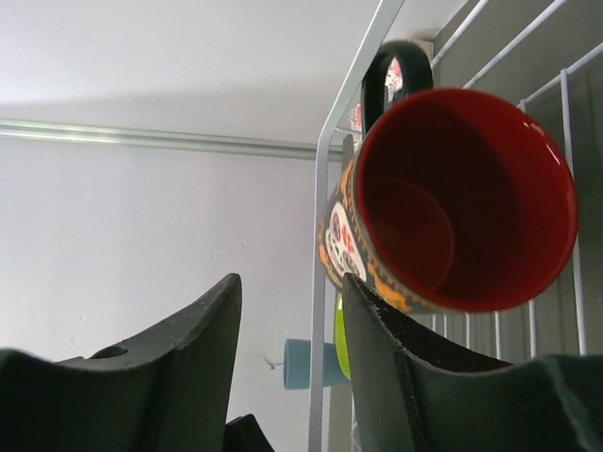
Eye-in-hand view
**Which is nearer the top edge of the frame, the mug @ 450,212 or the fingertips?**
The mug @ 450,212.

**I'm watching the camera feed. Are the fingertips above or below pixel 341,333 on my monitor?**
Above.

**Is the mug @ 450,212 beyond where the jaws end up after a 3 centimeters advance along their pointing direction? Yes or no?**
Yes.

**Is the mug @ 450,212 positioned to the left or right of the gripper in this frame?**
Right.

